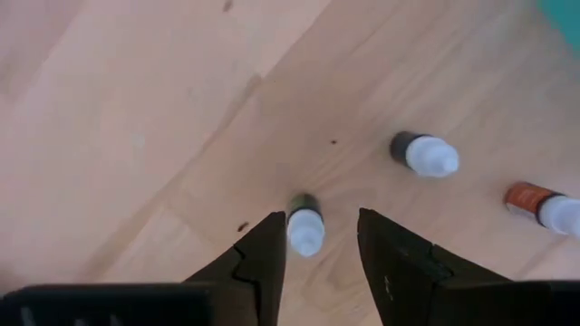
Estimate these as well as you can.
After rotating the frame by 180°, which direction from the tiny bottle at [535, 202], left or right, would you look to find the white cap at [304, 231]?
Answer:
right
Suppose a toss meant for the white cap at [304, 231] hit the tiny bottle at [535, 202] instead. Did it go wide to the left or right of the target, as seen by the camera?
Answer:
right
